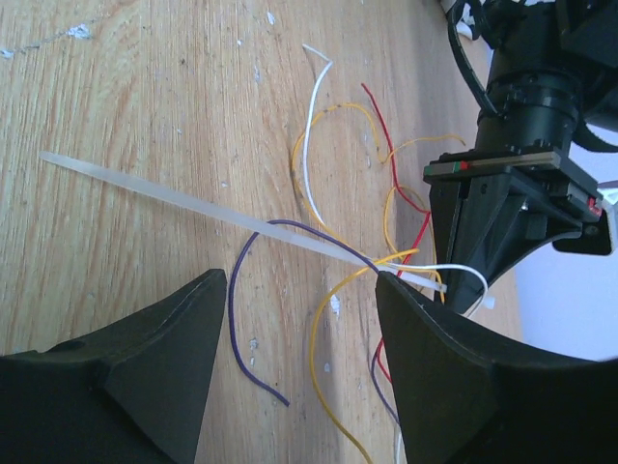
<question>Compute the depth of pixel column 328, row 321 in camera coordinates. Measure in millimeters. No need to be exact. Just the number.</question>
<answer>210</answer>
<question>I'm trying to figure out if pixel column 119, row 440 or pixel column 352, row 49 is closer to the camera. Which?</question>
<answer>pixel column 119, row 440</answer>
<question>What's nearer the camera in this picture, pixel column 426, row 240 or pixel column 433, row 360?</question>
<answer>pixel column 433, row 360</answer>
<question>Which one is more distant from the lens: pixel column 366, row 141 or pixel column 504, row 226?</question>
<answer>pixel column 366, row 141</answer>
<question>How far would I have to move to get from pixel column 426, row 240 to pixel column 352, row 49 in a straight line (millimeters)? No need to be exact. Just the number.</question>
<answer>163</answer>
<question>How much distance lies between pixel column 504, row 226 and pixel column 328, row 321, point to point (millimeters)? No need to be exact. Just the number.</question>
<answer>117</answer>
